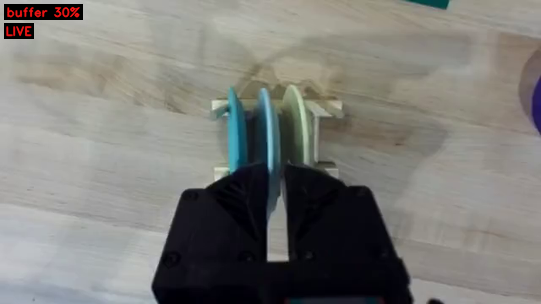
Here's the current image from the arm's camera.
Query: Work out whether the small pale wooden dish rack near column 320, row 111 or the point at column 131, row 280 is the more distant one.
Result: point at column 131, row 280
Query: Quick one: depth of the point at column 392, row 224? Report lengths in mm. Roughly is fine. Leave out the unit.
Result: 340
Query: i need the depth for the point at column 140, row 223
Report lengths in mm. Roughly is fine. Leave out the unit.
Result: 344
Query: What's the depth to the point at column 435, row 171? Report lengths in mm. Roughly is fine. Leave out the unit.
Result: 327
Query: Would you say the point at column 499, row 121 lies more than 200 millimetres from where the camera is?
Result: Yep.
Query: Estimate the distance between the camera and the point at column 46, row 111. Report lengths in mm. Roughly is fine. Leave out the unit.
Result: 320
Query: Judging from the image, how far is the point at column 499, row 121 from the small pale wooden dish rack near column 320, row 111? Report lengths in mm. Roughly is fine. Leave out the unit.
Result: 184
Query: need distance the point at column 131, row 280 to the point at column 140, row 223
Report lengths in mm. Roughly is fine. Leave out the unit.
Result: 75
